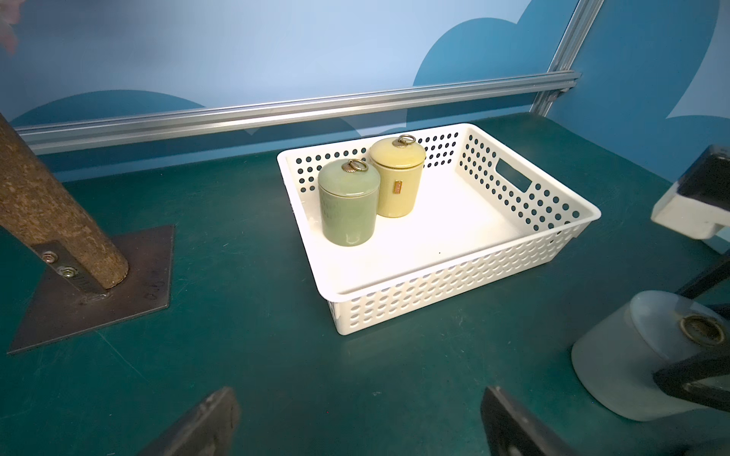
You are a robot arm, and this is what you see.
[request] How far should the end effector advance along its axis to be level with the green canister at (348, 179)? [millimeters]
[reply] 245
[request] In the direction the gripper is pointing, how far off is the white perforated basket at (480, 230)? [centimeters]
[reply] 28.6
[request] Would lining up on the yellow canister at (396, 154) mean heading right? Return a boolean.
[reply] True
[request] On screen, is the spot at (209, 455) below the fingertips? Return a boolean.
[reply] True
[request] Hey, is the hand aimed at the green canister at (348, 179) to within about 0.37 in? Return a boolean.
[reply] False
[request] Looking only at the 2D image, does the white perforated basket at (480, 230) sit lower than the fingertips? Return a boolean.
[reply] False
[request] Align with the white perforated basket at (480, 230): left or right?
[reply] right
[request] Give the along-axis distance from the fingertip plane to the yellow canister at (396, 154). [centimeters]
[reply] 29.8
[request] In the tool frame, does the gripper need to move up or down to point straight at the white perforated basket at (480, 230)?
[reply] down
